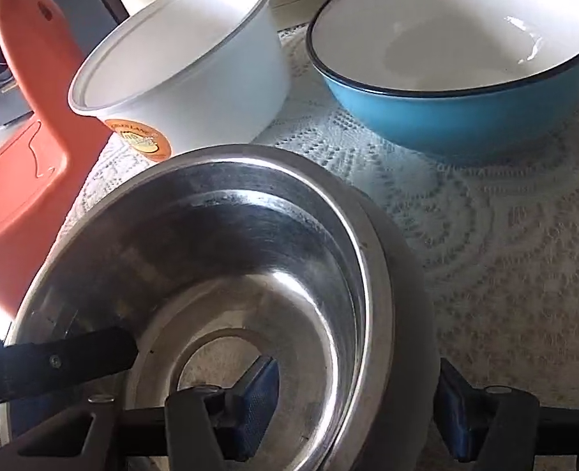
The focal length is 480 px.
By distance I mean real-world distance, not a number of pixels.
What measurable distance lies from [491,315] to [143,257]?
14.2cm

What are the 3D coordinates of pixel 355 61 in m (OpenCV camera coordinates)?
(0.031, -0.085, 0.220)

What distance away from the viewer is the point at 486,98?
15.0 centimetres

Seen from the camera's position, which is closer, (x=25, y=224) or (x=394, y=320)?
(x=394, y=320)

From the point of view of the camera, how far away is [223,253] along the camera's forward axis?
18.8cm

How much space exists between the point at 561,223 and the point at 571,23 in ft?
0.315

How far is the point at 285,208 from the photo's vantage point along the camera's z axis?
0.539 ft

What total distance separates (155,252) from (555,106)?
170 millimetres

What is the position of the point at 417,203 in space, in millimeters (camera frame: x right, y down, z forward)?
(60, -15, 220)

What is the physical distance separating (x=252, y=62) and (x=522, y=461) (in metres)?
0.238

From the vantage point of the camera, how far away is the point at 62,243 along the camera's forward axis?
18.9 centimetres

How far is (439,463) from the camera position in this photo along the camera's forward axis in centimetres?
15.1

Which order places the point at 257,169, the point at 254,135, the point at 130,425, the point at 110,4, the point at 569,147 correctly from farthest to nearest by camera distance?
the point at 110,4, the point at 254,135, the point at 569,147, the point at 257,169, the point at 130,425

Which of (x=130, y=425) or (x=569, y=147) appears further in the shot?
(x=569, y=147)

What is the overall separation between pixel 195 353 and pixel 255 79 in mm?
157

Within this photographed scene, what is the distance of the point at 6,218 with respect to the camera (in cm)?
62.2

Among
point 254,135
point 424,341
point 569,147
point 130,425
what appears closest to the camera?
point 130,425

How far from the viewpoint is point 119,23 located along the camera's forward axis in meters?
1.330

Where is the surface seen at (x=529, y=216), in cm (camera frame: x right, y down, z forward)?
(10.6, -0.9, 19.3)

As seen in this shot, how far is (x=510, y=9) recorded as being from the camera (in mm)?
214

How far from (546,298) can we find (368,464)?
0.115 metres

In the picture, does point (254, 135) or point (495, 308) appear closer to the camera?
point (495, 308)

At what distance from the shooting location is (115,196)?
0.609 feet
